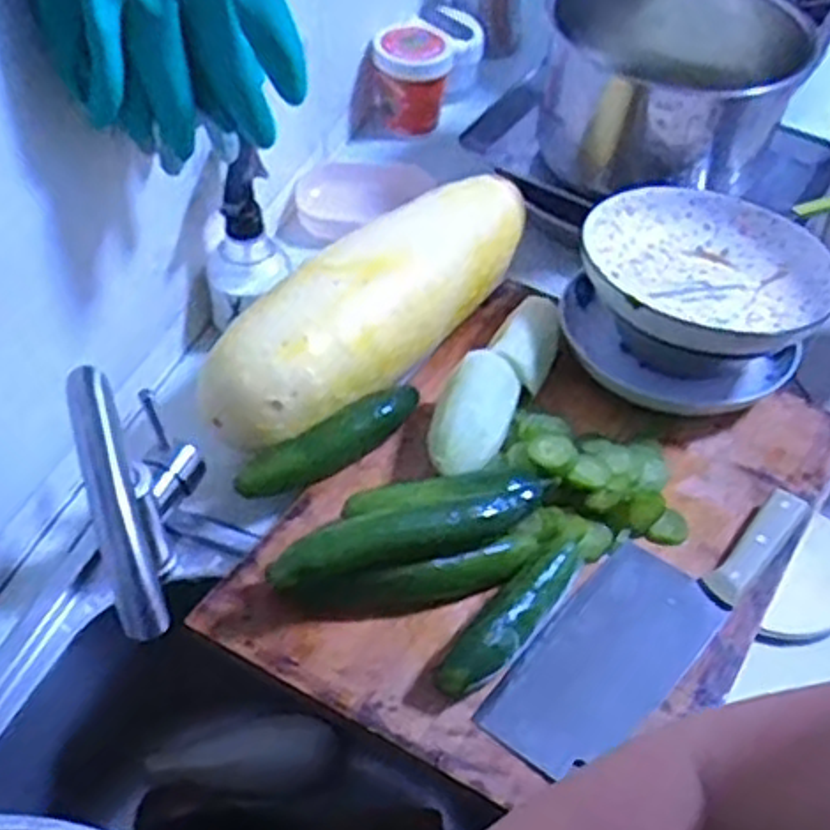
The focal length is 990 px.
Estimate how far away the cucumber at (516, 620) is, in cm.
64.3
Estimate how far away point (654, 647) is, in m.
0.652
